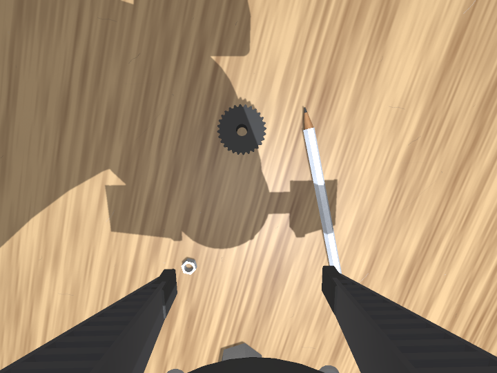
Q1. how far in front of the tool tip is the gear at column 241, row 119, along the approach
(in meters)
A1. The gear at column 241, row 119 is 0.024 m ahead.

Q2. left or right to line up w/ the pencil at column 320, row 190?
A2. I'm going with right.

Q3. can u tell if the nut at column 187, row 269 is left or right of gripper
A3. From what I can see, left.

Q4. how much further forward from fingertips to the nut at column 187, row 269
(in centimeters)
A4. 4.5 cm in the pointing direction.

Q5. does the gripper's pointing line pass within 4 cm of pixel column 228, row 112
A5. no

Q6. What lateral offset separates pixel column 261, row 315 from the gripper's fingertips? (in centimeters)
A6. 1.1 cm right, approximately.

